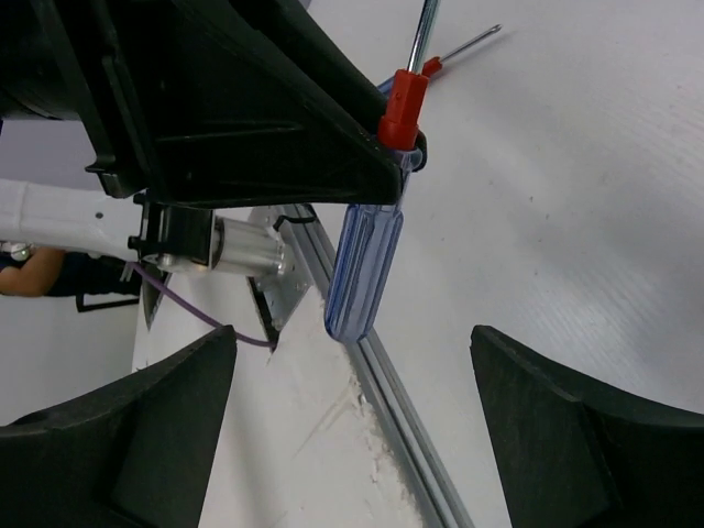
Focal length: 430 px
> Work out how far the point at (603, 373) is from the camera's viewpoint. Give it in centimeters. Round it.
around 23 centimeters
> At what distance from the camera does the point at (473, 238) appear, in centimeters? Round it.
around 31 centimeters
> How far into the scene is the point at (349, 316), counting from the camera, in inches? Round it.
around 7 inches
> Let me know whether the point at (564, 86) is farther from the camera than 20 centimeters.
yes
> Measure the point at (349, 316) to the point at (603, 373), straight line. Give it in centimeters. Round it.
around 16 centimeters
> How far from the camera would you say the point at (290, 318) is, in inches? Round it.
around 20 inches
